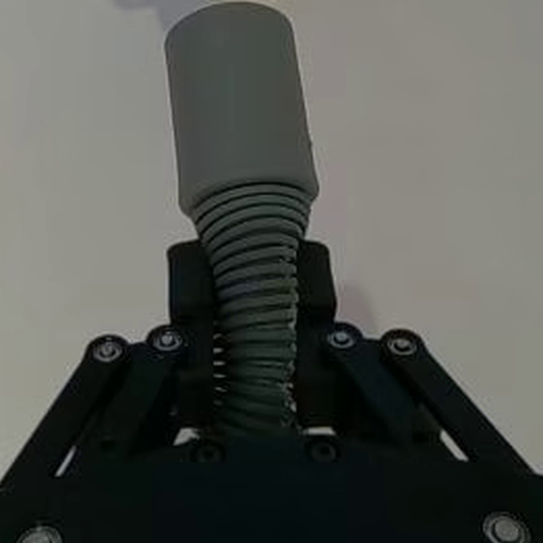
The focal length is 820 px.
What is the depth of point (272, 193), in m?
0.163
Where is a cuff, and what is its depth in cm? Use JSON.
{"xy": [243, 100], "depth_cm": 16.7}
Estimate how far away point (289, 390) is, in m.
0.151
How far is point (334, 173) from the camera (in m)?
0.330
